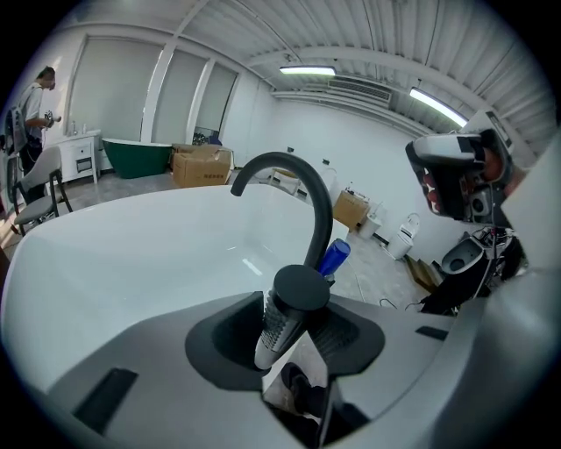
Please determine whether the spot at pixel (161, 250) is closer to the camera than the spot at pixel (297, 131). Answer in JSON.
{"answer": true}
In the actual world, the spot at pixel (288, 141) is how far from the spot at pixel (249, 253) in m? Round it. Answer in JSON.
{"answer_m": 3.8}
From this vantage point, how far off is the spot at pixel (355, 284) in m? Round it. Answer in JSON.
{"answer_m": 1.4}
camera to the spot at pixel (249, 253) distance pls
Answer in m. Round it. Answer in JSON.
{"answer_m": 1.0}
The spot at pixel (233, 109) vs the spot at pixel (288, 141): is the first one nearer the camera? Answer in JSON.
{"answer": true}
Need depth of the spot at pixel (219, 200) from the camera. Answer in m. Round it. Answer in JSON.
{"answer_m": 0.7}
